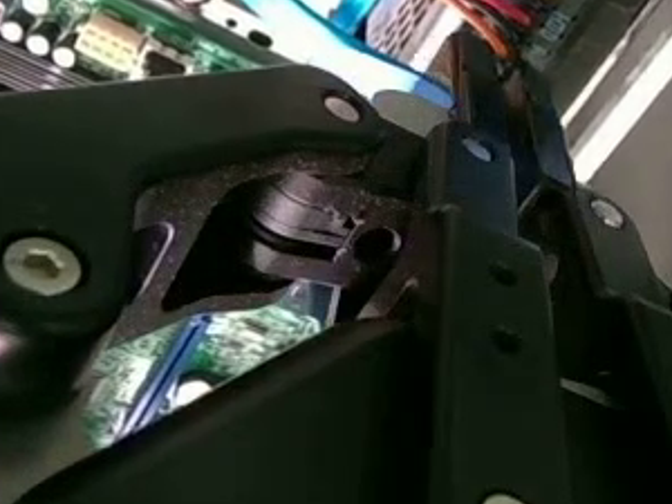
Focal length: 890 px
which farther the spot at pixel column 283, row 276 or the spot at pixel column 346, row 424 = spot at pixel column 283, row 276
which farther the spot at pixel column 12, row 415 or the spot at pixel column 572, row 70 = spot at pixel column 572, row 70
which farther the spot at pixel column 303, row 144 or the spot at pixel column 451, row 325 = spot at pixel column 303, row 144
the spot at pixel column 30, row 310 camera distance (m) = 0.071
